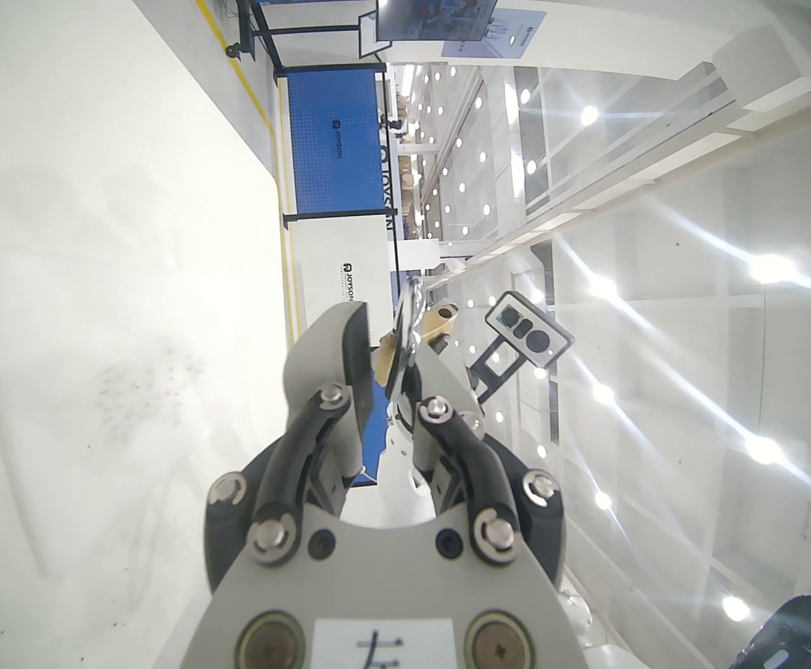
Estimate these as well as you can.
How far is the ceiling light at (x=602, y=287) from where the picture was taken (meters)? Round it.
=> 5.89 m
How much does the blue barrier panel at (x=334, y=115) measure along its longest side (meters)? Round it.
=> 1.35 m
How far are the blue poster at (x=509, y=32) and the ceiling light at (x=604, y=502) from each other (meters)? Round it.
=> 7.80 m
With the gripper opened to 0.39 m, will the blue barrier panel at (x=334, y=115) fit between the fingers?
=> No
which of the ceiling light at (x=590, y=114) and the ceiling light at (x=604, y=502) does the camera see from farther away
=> The ceiling light at (x=604, y=502)
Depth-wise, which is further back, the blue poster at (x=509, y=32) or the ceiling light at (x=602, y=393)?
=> The ceiling light
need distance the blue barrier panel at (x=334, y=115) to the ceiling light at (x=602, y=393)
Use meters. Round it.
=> 6.54 m
